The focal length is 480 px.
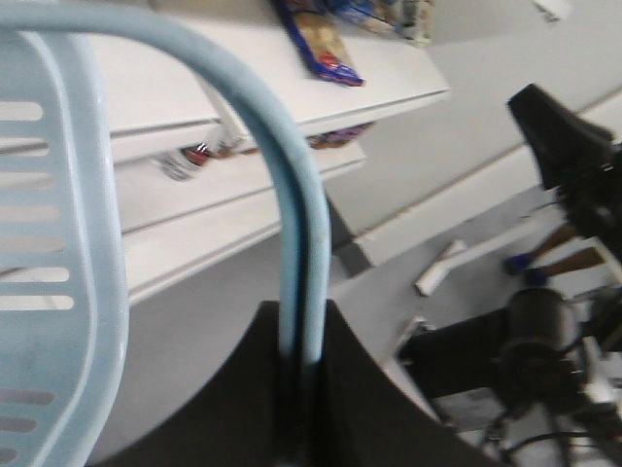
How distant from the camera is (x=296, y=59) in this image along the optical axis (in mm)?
728

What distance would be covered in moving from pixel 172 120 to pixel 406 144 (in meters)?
1.057

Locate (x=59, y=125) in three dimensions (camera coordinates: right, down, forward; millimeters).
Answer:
(-113, -40, 229)

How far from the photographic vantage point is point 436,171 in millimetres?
1492

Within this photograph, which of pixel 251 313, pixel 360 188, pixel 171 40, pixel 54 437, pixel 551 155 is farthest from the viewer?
pixel 360 188

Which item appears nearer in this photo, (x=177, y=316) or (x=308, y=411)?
(x=308, y=411)

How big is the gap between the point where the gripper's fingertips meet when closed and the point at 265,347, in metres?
0.032

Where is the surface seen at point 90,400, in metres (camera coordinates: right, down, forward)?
(-0.109, 0.099, 0.254)

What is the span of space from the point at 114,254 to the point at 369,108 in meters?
0.685

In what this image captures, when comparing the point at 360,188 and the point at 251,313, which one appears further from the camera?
the point at 360,188

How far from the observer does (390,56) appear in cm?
106.8

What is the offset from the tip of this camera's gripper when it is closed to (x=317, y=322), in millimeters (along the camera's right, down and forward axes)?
(3, -8, -26)

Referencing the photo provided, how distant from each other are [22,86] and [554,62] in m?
1.331

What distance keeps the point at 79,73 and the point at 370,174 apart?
1338 millimetres

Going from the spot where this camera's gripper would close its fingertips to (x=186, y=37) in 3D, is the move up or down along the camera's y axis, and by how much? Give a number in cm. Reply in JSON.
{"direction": "up", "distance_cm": 5.9}

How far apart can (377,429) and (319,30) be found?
2.552 feet

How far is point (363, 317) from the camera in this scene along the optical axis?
5.600 ft

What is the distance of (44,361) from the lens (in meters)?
0.259

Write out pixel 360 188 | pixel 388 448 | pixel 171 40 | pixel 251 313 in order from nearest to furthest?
pixel 388 448
pixel 171 40
pixel 251 313
pixel 360 188

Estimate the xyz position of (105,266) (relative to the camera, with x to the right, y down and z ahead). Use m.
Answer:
(-0.103, 0.029, 0.256)

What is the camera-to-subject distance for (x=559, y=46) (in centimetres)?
122.4

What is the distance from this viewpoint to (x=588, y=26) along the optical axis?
1.174 metres

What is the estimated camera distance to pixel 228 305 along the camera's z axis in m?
1.244

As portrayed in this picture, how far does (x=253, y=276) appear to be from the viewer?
134.0 cm

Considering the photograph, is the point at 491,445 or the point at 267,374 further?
the point at 491,445

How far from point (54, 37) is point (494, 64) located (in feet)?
4.246

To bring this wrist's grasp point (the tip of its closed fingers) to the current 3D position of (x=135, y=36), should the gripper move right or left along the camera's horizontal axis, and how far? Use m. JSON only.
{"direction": "left", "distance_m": 0.030}
